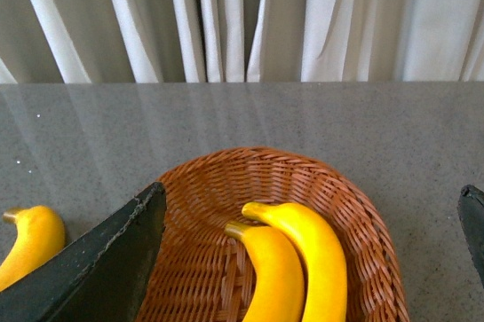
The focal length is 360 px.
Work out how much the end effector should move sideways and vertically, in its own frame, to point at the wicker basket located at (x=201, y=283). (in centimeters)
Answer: Left: 8.2cm; down: 21.8cm.
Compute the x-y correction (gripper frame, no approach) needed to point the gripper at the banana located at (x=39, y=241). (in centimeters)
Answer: Left: 23.6cm; down: 19.6cm.
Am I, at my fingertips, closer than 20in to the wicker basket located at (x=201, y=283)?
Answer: Yes.
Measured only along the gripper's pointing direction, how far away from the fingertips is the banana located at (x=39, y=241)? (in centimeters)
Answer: 14.6cm.
